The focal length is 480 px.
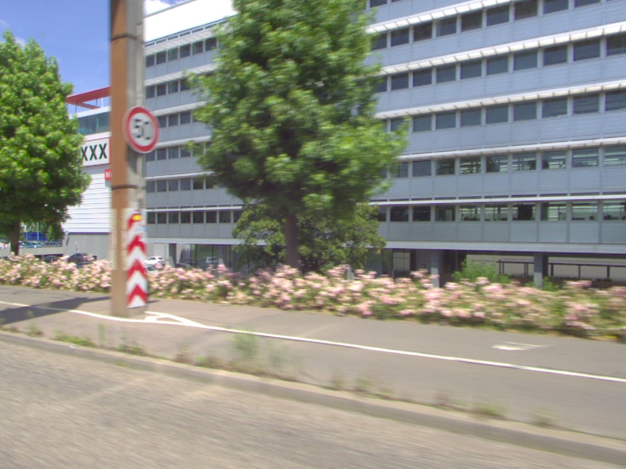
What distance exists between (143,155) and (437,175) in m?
32.3

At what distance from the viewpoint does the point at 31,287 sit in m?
12.4

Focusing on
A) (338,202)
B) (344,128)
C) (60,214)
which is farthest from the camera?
(60,214)

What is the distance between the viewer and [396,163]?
936cm

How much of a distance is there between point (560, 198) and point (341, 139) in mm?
27925

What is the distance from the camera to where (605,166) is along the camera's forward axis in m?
32.0

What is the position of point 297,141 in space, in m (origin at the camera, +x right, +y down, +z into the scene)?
(-0.28, -1.59, 8.43)

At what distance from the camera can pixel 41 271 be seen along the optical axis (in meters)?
12.6

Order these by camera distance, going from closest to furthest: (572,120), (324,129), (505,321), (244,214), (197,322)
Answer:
(505,321) → (197,322) → (324,129) → (244,214) → (572,120)

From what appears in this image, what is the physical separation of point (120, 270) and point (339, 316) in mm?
3739

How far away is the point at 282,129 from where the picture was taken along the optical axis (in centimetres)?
848

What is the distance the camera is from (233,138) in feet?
30.1

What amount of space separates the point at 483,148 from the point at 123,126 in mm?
32360

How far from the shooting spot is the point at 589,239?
32.8 meters

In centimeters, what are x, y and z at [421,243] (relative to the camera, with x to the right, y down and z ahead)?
(844, 69, 3796)

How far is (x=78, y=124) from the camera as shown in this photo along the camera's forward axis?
51.3 feet

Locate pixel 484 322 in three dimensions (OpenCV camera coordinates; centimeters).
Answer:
(248, 123, 711)

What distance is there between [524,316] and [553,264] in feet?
146

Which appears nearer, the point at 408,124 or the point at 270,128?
the point at 270,128

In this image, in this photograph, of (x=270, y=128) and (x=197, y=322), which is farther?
(x=270, y=128)

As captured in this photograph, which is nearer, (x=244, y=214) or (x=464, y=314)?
(x=464, y=314)

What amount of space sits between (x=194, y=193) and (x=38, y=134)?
117ft

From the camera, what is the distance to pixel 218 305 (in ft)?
30.5
